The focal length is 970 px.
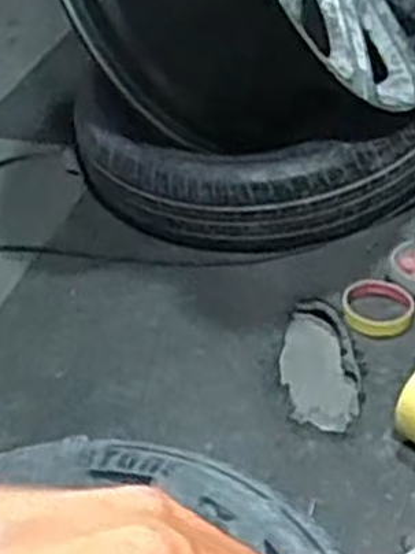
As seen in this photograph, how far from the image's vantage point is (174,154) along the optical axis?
1247mm

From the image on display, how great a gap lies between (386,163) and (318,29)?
0.23 meters

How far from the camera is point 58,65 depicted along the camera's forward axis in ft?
5.08

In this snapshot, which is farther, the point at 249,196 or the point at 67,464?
the point at 249,196

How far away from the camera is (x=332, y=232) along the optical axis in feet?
4.08

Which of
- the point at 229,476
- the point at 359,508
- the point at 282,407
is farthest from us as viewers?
the point at 282,407

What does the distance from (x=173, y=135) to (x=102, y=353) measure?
0.29m

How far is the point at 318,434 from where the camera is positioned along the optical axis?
3.405 feet

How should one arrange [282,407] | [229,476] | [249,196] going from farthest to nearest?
[249,196] > [282,407] > [229,476]

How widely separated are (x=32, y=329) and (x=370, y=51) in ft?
1.77

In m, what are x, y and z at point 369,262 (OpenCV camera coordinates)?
(0.212, -0.019, 1.255)

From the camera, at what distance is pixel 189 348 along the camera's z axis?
3.811 feet

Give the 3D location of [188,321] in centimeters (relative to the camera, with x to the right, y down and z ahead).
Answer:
(-2.2, 5.4, 120.1)

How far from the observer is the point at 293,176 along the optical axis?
47.15 inches

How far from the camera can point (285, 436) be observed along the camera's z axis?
1.04 meters

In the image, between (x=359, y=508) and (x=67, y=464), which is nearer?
(x=67, y=464)

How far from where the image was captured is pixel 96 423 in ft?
3.54

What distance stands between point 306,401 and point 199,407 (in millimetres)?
119

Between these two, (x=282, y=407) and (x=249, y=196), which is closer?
(x=282, y=407)

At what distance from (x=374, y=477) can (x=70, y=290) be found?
485 mm

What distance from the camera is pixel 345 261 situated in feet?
4.08

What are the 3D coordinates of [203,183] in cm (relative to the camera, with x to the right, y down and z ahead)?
(-0.4, -11.9, 122.4)

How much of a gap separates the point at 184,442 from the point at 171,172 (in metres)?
0.36
